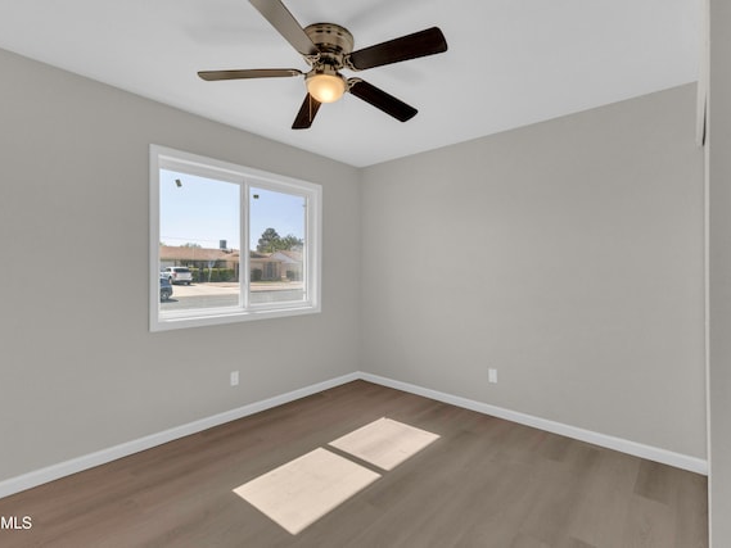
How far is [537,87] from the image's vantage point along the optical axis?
8.18 ft

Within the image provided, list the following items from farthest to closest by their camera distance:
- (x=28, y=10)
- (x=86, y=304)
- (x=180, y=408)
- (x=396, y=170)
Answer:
(x=396, y=170)
(x=180, y=408)
(x=86, y=304)
(x=28, y=10)

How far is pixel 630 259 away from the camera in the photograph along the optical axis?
2652 mm

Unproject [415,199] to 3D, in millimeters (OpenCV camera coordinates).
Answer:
(533, -807, 3874)

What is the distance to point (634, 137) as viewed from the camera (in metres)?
2.63

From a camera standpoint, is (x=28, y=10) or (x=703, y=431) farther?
(x=703, y=431)

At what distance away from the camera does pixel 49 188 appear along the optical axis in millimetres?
2150

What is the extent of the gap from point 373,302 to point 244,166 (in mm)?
2074

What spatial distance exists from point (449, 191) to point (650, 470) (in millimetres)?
2663

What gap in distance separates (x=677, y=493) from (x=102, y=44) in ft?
14.0

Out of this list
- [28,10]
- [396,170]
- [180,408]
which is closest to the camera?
[28,10]

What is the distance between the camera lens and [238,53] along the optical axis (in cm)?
209

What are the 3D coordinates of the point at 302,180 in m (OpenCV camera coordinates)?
(-0.67, -0.98, 3.71)

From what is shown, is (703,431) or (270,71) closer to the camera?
(270,71)

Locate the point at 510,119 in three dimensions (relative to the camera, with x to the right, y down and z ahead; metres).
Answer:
(1.21, -1.29, 3.02)

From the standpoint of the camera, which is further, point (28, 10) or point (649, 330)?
point (649, 330)

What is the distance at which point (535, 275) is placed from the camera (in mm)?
3096

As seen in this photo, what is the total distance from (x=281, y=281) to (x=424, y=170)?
75.6 inches

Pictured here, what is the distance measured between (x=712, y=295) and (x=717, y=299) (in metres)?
0.01

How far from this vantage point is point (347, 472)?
7.70 feet

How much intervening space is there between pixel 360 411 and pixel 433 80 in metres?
2.82

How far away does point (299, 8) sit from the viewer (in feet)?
5.64

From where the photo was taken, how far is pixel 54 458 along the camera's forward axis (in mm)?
2171
